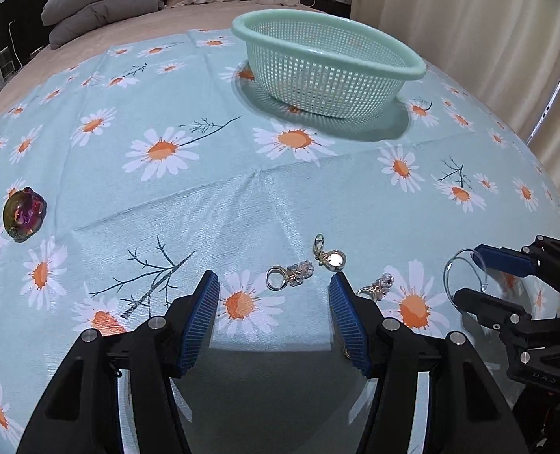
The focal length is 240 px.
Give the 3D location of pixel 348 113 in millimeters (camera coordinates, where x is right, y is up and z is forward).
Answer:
(65, 105, 204)

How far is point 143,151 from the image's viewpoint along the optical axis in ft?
0.522

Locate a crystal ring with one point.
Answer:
(287, 275)

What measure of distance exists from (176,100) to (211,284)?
0.188m

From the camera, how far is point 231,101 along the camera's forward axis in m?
0.209

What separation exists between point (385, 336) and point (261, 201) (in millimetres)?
107

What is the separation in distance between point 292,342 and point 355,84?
0.183 m

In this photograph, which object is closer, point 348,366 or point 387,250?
point 348,366

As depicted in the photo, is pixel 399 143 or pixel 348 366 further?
pixel 399 143

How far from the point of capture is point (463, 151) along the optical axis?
232 millimetres

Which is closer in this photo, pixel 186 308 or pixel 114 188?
pixel 186 308

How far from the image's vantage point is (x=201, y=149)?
16.7 centimetres

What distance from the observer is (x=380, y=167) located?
7.32 inches

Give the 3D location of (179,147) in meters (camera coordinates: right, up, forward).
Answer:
(-0.076, 0.060, 0.165)

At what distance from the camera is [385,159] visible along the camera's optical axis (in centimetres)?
19.2

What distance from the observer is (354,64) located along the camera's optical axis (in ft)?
0.454

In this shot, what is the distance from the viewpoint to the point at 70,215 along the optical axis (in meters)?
0.124

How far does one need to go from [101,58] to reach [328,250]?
0.505 metres
